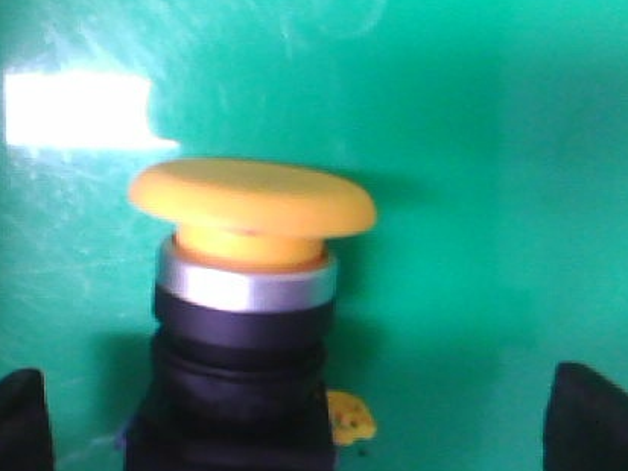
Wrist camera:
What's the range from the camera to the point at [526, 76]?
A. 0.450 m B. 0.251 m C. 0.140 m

C.

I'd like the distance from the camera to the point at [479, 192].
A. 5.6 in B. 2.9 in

A.

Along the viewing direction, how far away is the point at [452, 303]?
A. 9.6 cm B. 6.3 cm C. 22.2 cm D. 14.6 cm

D.

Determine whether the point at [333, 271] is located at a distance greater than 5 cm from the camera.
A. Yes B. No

A.

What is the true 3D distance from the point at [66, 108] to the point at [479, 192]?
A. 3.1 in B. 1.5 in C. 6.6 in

A.

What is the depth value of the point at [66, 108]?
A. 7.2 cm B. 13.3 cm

B.

